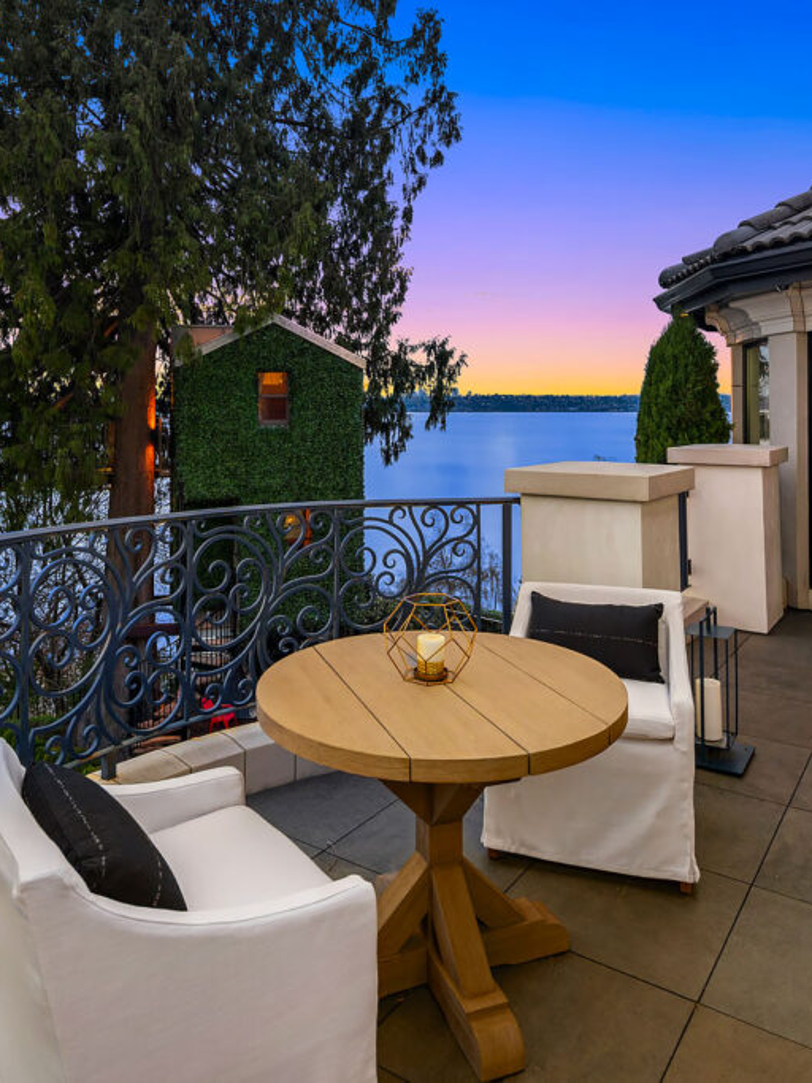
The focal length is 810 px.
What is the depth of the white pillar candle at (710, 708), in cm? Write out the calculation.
Edges: (709, 677), (715, 747)
True span ≈ 29.6 cm
Apparent span = √((715 − 709)² + (747 − 677)²) = 70 px
Distance from the camera = focal length × true span / apparent span = 810 × 29.6 / 70 = 342.5 cm
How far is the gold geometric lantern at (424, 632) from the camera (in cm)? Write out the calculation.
Edges: (383, 632), (476, 632)
True span ≈ 27.6 cm
Apparent span = 476 − 383 = 93 px
Distance from the camera = focal length × true span / apparent span = 810 × 27.6 / 93 = 240.4 cm
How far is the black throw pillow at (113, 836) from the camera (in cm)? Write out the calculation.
Edges: (39, 761), (155, 908)
True span ≈ 32.8 cm
Apparent span = √((155 − 39)² + (908 − 761)²) = 187 px
Distance from the camera = focal length × true span / apparent span = 810 × 32.8 / 187 = 142.1 cm
